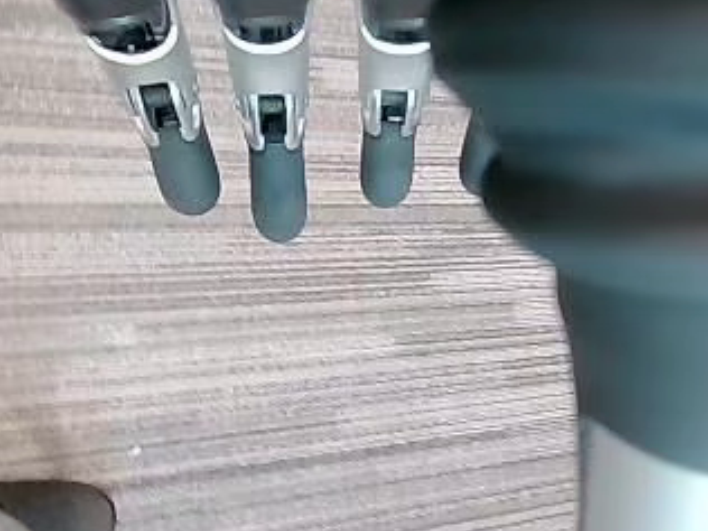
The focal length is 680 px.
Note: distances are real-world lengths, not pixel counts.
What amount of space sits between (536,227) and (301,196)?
121 millimetres

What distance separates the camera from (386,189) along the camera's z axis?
20.2 cm

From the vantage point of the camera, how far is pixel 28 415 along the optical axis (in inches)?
18.74

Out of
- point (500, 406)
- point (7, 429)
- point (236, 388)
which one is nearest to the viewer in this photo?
point (7, 429)

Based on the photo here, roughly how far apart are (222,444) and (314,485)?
87 mm

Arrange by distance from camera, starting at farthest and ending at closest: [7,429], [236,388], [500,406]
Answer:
[500,406]
[236,388]
[7,429]

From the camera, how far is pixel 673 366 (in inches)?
2.53

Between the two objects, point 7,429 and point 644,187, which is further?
point 7,429

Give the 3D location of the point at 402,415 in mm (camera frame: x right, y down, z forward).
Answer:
(44, 137, 609)

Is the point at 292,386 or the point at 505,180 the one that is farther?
the point at 292,386

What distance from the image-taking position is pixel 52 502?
1.494ft

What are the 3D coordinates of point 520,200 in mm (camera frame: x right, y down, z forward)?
(16, -6, 67)

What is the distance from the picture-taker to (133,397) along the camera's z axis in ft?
1.681

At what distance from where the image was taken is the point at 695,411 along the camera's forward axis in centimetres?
6.5

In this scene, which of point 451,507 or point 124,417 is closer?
point 124,417

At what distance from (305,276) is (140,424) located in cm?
19.2

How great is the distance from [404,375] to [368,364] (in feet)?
0.123

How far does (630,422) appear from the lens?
0.069m

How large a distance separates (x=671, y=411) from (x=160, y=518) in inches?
19.78

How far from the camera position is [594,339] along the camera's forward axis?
0.069 metres

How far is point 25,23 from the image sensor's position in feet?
1.801

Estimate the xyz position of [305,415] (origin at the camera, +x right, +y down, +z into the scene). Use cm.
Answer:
(-4.1, 12.9, 57.0)
